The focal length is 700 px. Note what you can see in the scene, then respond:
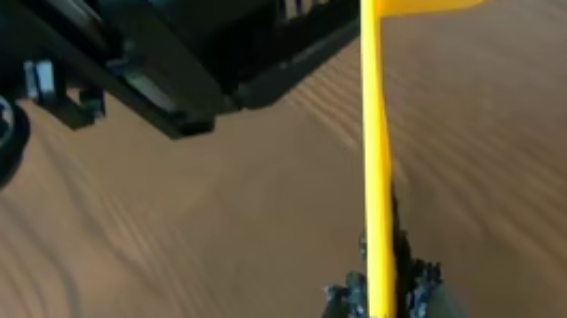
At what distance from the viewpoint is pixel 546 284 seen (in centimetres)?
41.4

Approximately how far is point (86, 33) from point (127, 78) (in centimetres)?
2.0

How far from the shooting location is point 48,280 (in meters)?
0.61

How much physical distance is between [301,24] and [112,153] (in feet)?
1.78

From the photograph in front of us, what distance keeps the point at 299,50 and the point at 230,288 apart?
0.37 meters

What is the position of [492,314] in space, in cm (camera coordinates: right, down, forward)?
(12.6, 9.3, 41.6)

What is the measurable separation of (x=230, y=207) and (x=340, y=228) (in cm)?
10.6

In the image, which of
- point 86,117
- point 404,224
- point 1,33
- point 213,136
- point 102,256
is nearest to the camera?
point 1,33

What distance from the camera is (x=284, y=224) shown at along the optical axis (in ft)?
1.76

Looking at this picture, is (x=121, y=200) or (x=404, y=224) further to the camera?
(x=121, y=200)

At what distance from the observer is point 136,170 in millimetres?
660

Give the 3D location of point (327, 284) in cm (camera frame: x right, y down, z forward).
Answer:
(3.1, 8.4, 48.4)

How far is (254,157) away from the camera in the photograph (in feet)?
1.98

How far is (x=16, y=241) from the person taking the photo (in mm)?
666

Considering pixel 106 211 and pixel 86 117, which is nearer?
pixel 86 117

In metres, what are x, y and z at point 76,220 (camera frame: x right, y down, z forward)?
(-0.180, 0.052, 0.647)

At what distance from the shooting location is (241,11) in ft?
0.49

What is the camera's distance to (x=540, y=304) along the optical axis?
0.41 meters

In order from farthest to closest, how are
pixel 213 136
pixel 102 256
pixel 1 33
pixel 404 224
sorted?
pixel 213 136, pixel 102 256, pixel 404 224, pixel 1 33

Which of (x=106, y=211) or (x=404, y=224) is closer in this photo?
(x=404, y=224)

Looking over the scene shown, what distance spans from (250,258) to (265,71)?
0.37 m

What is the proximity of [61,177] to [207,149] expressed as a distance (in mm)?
161

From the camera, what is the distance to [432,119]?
0.54 m
